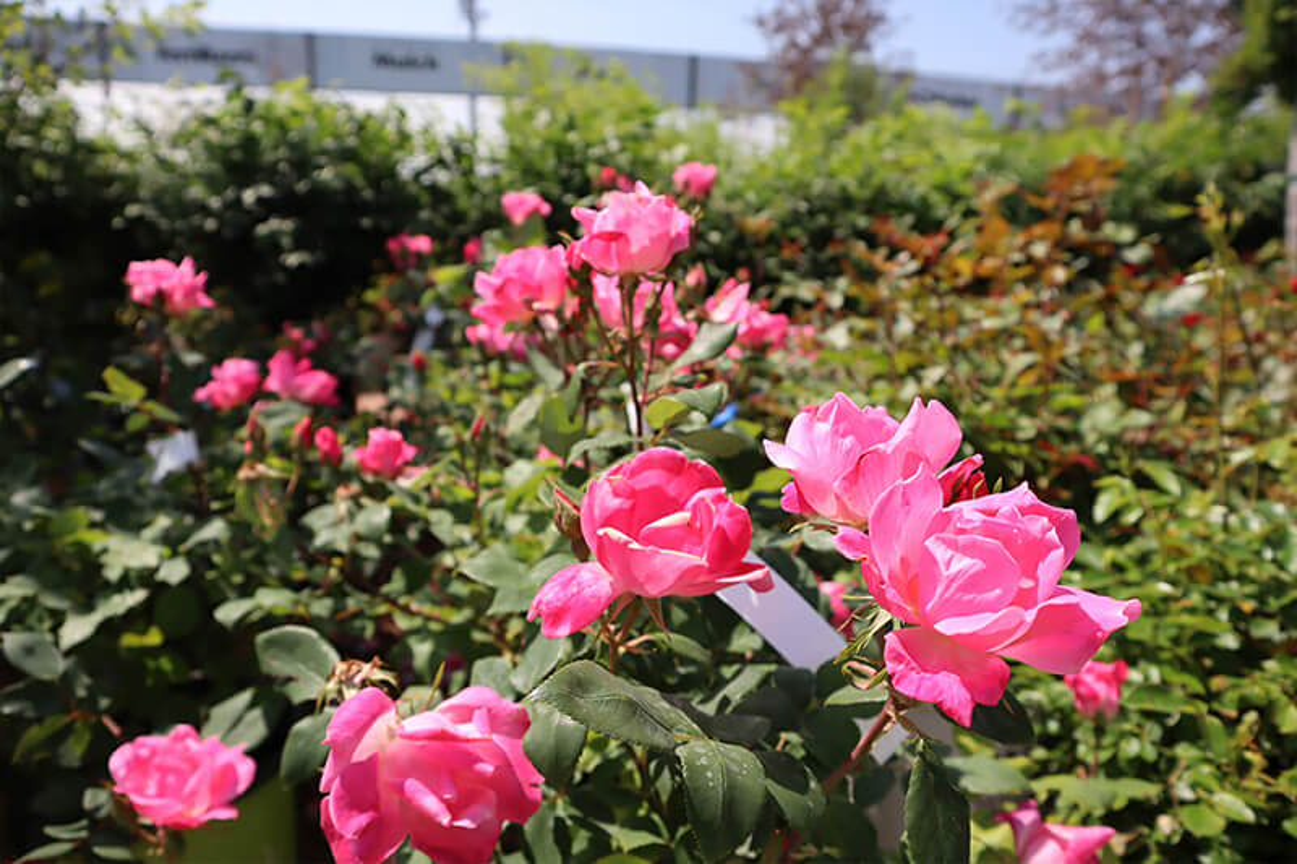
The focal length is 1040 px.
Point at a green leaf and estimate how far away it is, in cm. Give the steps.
Position in the image: (616, 707)
Opposite edges: (547, 681), (702, 736)
Size in the image = sqrt((702 - 547)^2 + (736 - 681)^2) = 164 px
True size ≈ 5.3 cm
Depth = focal length * true size / size in the image = 1040 * 5.3 / 164 = 33.6 cm
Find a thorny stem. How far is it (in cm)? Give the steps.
Position in the image: (863, 746)
Opposite edges: (826, 791), (892, 704)
Size in the image = sqrt((892 - 826)^2 + (791 - 704)^2) = 109 px
True size ≈ 3.9 cm
Depth = focal length * true size / size in the image = 1040 * 3.9 / 109 = 37.2 cm
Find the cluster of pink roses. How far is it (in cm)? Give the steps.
Position in the image: (944, 553)
Opposite edges: (804, 410), (1064, 670)
Size in the image = sqrt((1064 - 804)^2 + (670 - 410)^2) = 368 px
True size ≈ 10.6 cm
Depth = focal length * true size / size in the image = 1040 * 10.6 / 368 = 30.0 cm
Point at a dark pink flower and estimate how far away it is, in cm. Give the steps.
Position in the image: (650, 542)
Opposite edges: (527, 613), (731, 503)
Size in the image = sqrt((731 - 527)^2 + (613 - 503)^2) = 232 px
True size ≈ 7.6 cm
Depth = focal length * true size / size in the image = 1040 * 7.6 / 232 = 34.1 cm
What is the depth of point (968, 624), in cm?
28.7
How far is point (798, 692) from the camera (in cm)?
45.1
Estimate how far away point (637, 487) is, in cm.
34.9
